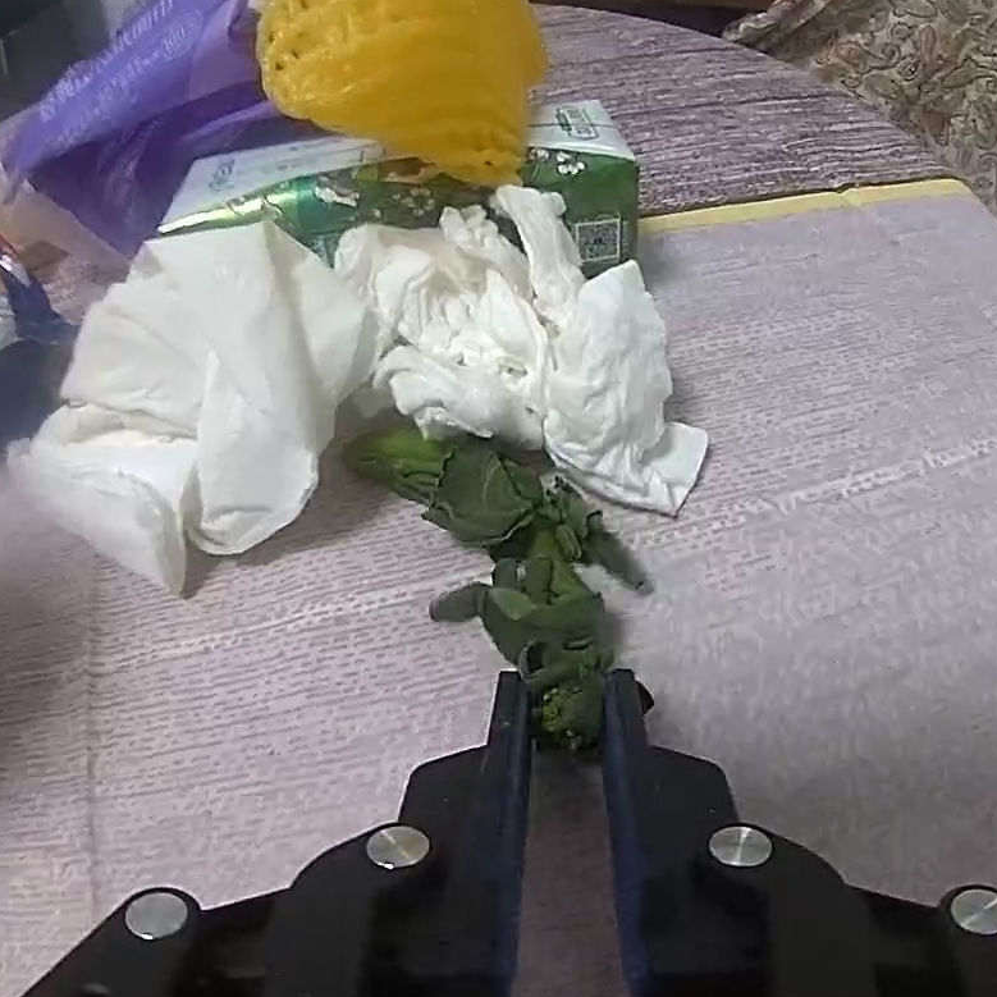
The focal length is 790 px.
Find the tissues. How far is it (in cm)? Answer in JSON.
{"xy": [511, 337], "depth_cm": 15.5}
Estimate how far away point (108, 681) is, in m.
0.141
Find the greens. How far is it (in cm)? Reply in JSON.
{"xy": [536, 554], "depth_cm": 14.4}
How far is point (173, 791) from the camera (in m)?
0.125
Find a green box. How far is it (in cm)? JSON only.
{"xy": [562, 183], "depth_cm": 17.8}
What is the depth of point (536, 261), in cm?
15.9
